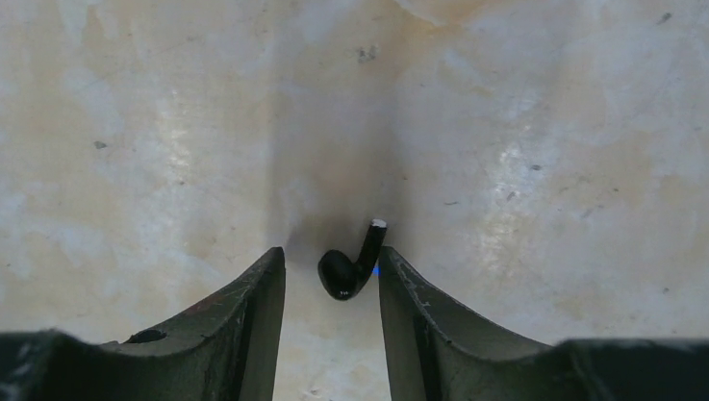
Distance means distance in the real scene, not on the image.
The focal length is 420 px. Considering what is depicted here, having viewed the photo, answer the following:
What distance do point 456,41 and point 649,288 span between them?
0.110 metres

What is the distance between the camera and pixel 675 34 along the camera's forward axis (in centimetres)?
12.3

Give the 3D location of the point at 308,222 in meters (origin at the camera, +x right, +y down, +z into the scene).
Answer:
(-0.017, 0.008, 0.151)

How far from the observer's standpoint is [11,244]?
0.536ft

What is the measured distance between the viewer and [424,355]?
0.234ft

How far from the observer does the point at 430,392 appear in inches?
2.63

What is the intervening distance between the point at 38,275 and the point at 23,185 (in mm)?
39

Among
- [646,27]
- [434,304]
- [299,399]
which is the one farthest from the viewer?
[299,399]

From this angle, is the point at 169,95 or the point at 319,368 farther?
the point at 319,368

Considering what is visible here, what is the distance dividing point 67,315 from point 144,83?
10.8 centimetres

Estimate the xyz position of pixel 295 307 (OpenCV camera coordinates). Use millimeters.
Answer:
(-23, 42, 162)

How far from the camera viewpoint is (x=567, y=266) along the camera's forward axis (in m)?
0.149

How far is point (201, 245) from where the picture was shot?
157 mm

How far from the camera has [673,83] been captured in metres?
0.128

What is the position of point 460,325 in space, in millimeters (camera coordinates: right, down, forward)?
(20, 24, 81)

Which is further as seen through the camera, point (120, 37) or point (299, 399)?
point (299, 399)

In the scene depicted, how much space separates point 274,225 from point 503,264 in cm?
8.4

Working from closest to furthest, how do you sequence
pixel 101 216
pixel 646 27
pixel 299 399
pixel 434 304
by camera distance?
pixel 434 304 < pixel 646 27 < pixel 101 216 < pixel 299 399

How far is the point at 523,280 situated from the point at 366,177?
6.8cm

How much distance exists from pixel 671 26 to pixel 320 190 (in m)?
0.118

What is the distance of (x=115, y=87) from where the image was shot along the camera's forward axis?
0.460 ft

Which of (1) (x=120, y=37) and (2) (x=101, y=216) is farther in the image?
(2) (x=101, y=216)

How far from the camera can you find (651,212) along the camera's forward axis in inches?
5.52
